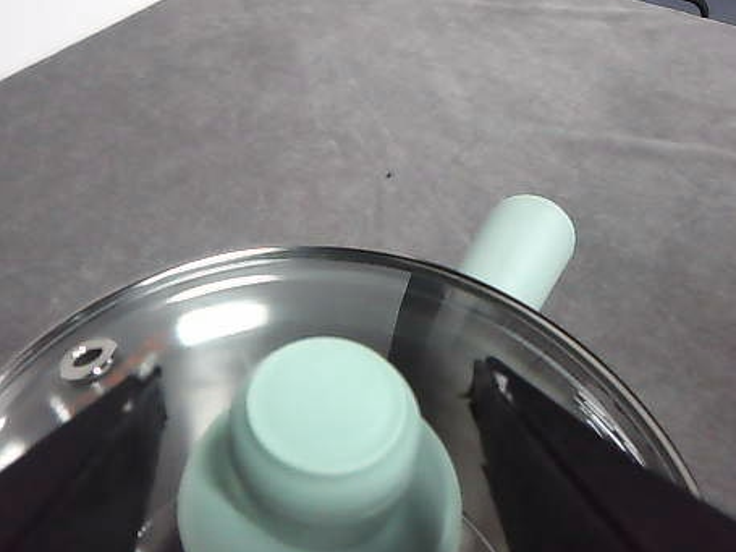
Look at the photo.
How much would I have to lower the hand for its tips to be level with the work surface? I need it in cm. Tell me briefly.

The tips are 18.3 centimeters up.

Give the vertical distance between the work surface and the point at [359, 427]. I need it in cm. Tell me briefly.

It's 18.5 centimeters up.

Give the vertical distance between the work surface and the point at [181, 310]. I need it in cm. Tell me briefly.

It's 13.9 centimeters up.

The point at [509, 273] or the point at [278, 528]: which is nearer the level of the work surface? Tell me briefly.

It's the point at [509, 273].

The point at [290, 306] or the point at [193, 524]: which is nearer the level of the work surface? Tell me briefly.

The point at [290, 306] is lower.

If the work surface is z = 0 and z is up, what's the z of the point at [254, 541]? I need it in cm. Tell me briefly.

Its height is 16.5 centimeters.

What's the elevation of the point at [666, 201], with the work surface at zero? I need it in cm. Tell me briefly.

Its height is 0.0 centimeters.

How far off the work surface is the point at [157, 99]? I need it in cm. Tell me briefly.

Its height is 0.0 centimeters.

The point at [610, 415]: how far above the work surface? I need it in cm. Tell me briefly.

It's 14.3 centimeters up.

